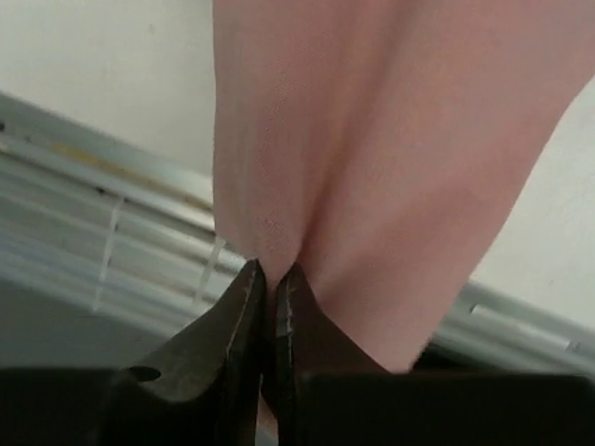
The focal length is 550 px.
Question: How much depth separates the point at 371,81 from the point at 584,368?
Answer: 183 mm

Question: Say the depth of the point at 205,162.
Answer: 319 mm

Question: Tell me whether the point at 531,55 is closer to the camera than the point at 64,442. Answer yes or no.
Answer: no

